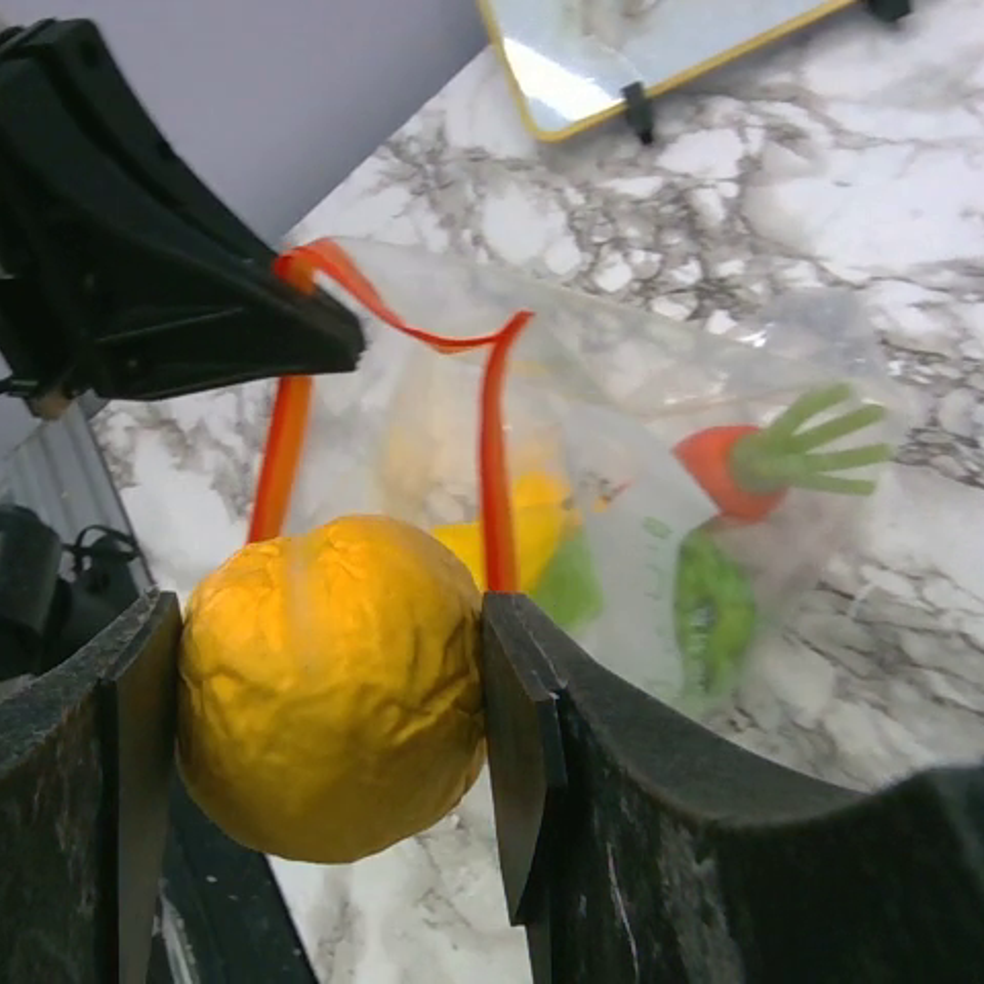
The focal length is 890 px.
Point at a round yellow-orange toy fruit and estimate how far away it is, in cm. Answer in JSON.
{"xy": [333, 687], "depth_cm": 12.3}
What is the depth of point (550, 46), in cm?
56.9
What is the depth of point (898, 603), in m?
0.37
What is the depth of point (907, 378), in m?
0.41
